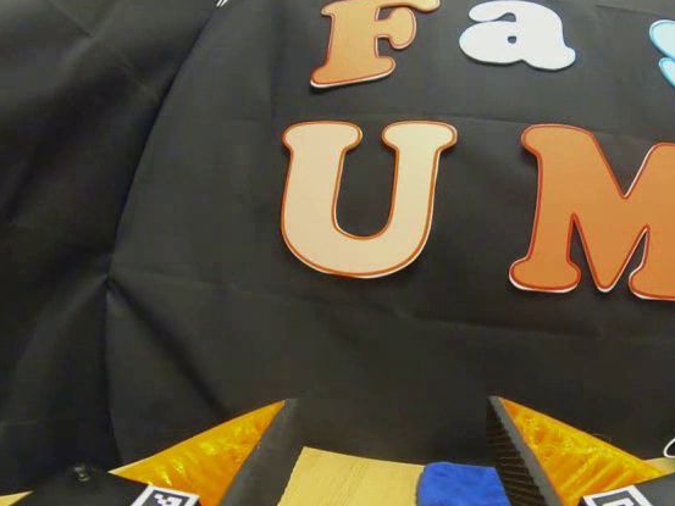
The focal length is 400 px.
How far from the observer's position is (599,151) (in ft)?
1.661

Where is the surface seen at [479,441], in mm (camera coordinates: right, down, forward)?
(228, 370, 560)

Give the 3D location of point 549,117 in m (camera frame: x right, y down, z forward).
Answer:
(0.342, -0.253, 0.535)

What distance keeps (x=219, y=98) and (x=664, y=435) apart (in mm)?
1108

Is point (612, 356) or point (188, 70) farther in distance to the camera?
point (188, 70)

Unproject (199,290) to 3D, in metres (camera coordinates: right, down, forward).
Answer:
(-0.241, 0.075, 0.648)

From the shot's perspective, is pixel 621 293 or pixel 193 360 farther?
pixel 193 360

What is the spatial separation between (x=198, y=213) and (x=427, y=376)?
1.604ft

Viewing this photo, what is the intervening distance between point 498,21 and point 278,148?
480 millimetres

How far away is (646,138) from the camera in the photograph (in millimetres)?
490

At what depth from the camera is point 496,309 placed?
1.816ft

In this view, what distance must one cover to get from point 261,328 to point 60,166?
463 mm

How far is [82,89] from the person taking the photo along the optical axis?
51.4 centimetres

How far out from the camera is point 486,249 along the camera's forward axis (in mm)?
557

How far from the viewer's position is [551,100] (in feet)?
1.744

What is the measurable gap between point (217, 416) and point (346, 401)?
257mm

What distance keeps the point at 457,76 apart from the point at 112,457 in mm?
1050

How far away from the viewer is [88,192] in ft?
1.888

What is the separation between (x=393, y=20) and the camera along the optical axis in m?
0.588

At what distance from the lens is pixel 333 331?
60.9 cm
